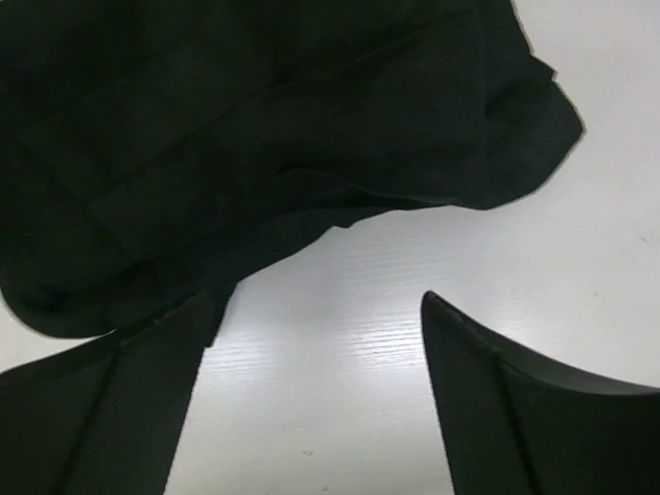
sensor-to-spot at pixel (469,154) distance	25.6 cm
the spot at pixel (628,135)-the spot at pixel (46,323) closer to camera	the spot at pixel (46,323)
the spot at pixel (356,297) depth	32.6 cm
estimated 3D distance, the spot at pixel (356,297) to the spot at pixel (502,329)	14.5 cm
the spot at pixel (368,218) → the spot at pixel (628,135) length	26.0 cm
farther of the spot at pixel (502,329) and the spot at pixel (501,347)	the spot at pixel (502,329)
